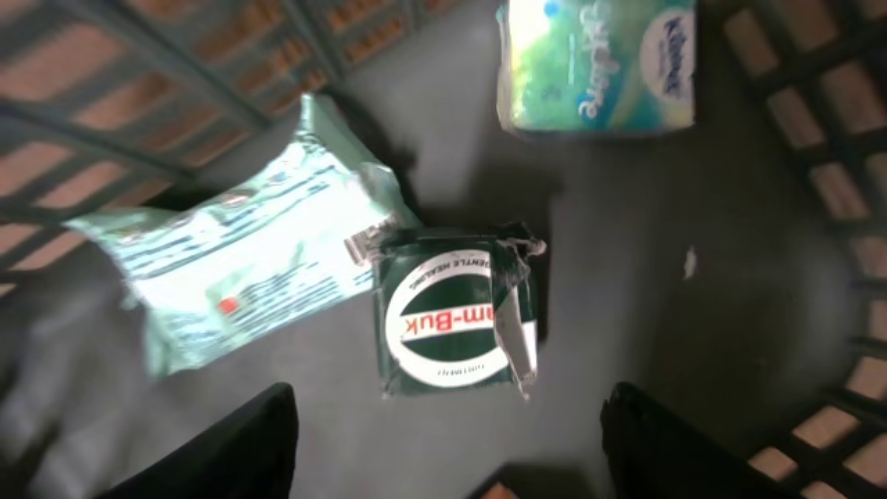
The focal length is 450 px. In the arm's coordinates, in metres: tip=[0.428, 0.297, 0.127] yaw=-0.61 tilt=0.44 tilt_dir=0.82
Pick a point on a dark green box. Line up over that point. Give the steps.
Dark green box: at (456, 313)
Where the gripper would land: (432, 345)
Gap right in the picture ≈ 0.008 m
Gap up in the picture ≈ 0.011 m
Picture right, in the arm's axes = (cos(yaw), sin(yaw)) = (cos(-0.61), sin(-0.61)) = (0.820, -0.573)
Picture up, in the arm's axes = (-sin(yaw), cos(yaw)) = (0.573, 0.820)
Move = gap right × picture right + gap up × picture up = 0.008 × (0.820, -0.573) + 0.011 × (0.573, 0.820) = (0.013, 0.004) m
New position = tip + move = (0.428, 0.297) + (0.013, 0.004) = (0.441, 0.301) m
Length of the move = √(0.013² + 0.004²) = 0.014 m
Lined up already (within 0.02 m)? 0.014 < 0.02, so yes
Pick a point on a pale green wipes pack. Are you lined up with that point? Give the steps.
Pale green wipes pack: at (236, 258)
Where the gripper would land: (432, 345)
Gap right in the picture ≈ -0.068 m
Gap up in the picture ≈ 0.028 m
Picture right, in the arm's axes = (cos(yaw), sin(yaw)) = (cos(-0.61), sin(-0.61)) = (0.820, -0.573)
Picture up, in the arm's axes = (-sin(yaw), cos(yaw)) = (0.573, 0.820)
Move = gap right × picture right + gap up × picture up = -0.068 × (0.820, -0.573) + 0.028 × (0.573, 0.820) = (-0.040, 0.062) m
New position = tip + move = (0.428, 0.297) + (-0.040, 0.062) = (0.388, 0.359) m
Length of the move = √((-0.040)² + 0.062²) = 0.074 m
Lined up (within 0.02 m)? 0.074 ≥ 0.02, so no
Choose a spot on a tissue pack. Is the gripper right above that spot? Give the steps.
Tissue pack: at (598, 63)
Where the gripper would land: (432, 345)
Gap right in the picture ≈ 0.058 m
Gap up in the picture ≈ 0.099 m
Picture right, in the arm's axes = (cos(yaw), sin(yaw)) = (cos(-0.61), sin(-0.61)) = (0.820, -0.573)
Picture up, in the arm's axes = (-sin(yaw), cos(yaw)) = (0.573, 0.820)
Move = gap right × picture right + gap up × picture up = 0.058 × (0.820, -0.573) + 0.099 × (0.573, 0.820) = (0.104, 0.048) m
New position = tip + move = (0.428, 0.297) + (0.104, 0.048) = (0.532, 0.345) m
Length of the move = √(0.104² + 0.048²) = 0.115 m
Lined up (within 0.02 m)? 0.115 ≥ 0.02, so no
